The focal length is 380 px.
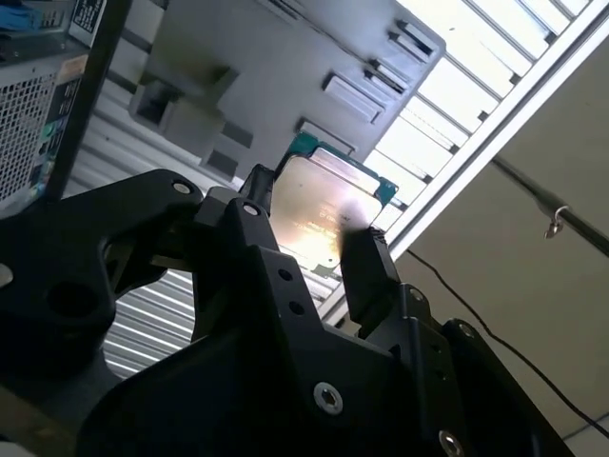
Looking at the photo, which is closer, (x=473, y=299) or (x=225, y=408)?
(x=225, y=408)

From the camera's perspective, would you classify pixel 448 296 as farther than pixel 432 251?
Yes

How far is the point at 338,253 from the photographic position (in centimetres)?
15.6

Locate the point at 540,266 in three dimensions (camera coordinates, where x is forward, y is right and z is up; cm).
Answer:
(145.0, 92.2, -14.9)

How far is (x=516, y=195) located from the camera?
128.8 centimetres

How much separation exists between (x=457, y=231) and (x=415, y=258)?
0.610 ft

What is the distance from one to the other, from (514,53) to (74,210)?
0.385 m

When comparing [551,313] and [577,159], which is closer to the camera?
[577,159]

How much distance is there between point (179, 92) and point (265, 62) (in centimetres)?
8.3

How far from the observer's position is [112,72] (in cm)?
33.5

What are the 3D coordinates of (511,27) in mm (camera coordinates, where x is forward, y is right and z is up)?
(326, 182, 176)

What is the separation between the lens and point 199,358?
0.219 ft

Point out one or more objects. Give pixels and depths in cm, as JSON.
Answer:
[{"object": "cpu", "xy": [319, 204], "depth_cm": 14.3}]

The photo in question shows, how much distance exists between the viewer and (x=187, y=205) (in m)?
0.102

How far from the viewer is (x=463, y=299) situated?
1522mm

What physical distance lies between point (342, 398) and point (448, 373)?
34 mm

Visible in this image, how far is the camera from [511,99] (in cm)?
35.7

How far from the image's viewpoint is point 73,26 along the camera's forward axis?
0.298 metres
